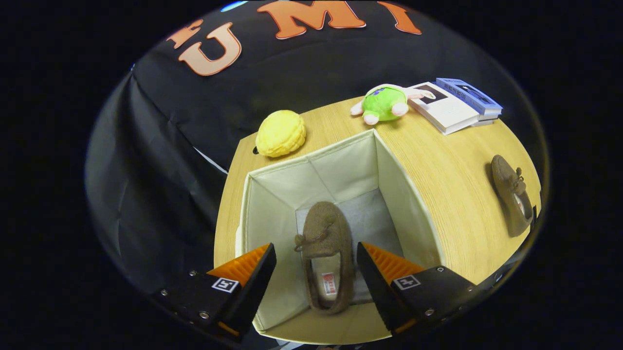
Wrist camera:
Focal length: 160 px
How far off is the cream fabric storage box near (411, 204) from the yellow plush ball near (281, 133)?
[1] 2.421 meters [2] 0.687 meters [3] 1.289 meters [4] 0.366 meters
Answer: 4
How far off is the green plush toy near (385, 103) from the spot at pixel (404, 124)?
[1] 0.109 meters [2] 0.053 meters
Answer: 1
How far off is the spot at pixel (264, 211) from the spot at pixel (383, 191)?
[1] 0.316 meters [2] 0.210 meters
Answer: 2
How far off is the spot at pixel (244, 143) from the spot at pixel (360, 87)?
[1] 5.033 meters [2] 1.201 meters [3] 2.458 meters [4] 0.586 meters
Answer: 4
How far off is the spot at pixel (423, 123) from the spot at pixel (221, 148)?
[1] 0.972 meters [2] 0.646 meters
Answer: 1
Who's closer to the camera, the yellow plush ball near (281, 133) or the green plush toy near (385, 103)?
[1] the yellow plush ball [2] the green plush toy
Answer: 2
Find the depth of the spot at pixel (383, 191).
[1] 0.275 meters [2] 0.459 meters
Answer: 1
